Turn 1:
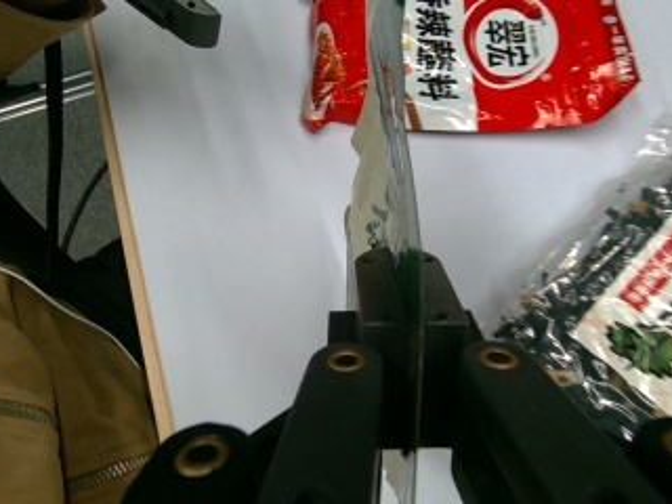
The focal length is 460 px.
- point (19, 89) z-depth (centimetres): 121.5
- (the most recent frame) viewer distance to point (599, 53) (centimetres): 29.0
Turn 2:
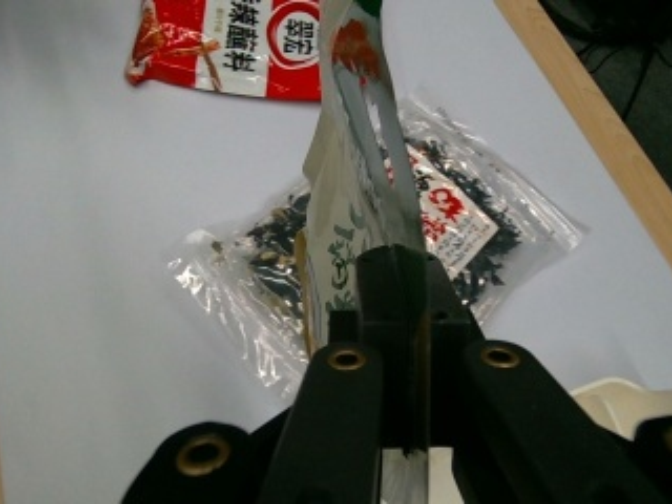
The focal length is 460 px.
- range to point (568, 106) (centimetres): 45.2
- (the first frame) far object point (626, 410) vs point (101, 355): point (101, 355)
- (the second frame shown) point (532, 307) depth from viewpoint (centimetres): 35.0
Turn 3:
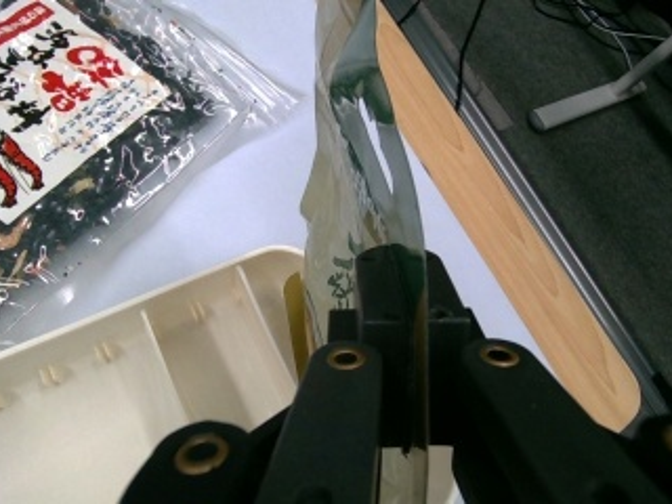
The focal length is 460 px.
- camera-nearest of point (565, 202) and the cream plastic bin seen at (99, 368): cream plastic bin seen at (99, 368)
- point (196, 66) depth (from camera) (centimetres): 30.7
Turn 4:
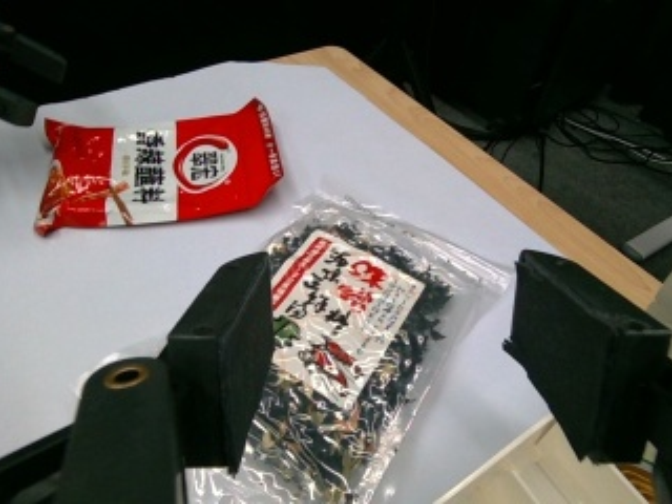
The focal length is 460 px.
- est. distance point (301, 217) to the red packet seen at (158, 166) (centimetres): 16.2
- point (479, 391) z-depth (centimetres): 31.9
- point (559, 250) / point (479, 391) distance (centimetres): 17.4
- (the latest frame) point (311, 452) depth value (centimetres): 26.6
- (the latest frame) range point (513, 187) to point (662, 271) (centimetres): 111.8
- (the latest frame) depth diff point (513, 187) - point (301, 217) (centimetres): 10.3
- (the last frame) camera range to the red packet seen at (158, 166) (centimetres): 44.9
